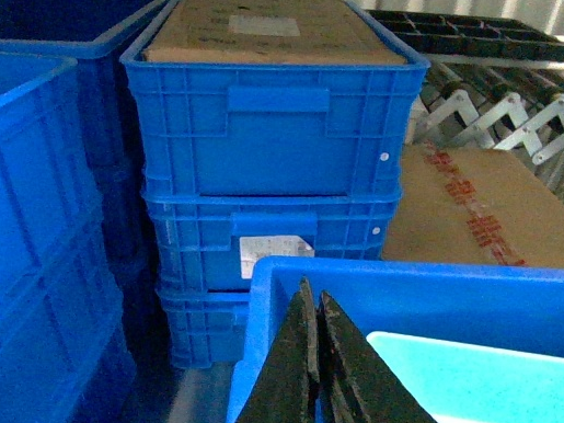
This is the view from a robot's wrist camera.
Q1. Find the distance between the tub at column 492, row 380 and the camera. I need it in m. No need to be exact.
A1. Close to 0.43 m.

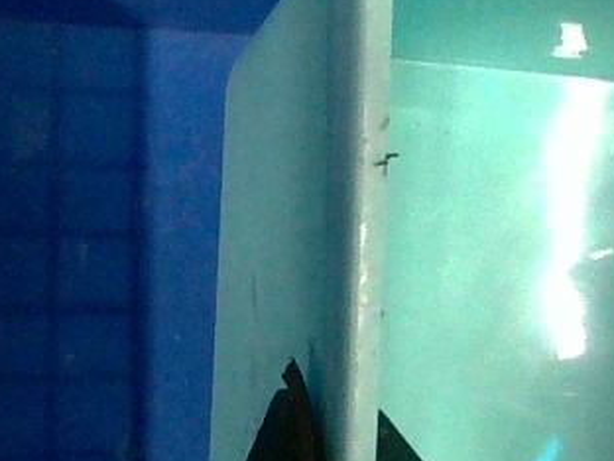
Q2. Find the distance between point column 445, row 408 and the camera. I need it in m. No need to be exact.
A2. Close to 0.19 m.

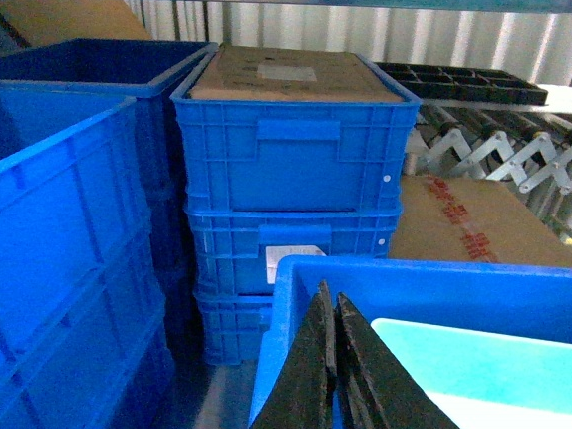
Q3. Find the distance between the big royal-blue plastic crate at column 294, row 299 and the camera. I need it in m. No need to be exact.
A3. Close to 0.40 m.

